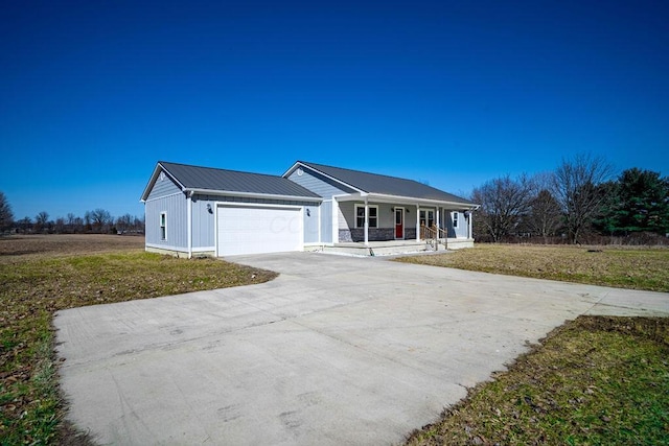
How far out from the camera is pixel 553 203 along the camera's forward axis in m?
35.9

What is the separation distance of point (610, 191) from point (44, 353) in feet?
144

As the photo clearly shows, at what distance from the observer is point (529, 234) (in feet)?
125

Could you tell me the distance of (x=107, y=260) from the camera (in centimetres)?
1534

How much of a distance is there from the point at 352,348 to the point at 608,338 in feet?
12.4

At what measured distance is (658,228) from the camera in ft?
114

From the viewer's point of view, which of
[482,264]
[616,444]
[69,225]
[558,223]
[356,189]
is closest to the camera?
[616,444]

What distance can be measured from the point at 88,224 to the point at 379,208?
76.4 meters

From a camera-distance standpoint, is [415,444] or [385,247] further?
[385,247]

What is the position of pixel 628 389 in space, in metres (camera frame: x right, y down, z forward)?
(2.92, 1.65, 3.37)

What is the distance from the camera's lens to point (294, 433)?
8.61ft

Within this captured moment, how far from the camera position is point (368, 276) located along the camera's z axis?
10.6 meters

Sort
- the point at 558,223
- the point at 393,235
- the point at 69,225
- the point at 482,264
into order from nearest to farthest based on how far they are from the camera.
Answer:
the point at 482,264
the point at 393,235
the point at 558,223
the point at 69,225

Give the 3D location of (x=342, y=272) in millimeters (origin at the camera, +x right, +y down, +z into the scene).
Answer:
(262, 1640, 11328)

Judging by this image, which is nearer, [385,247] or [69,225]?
[385,247]

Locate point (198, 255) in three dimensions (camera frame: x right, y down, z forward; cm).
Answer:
(-599, 142, 1491)

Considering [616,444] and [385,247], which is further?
[385,247]

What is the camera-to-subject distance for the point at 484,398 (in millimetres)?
3170

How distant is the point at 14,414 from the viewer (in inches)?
113

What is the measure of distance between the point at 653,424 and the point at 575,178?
39.9 metres

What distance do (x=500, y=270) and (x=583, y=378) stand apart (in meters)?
9.26

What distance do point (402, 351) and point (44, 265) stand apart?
15372mm

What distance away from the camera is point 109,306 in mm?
6820
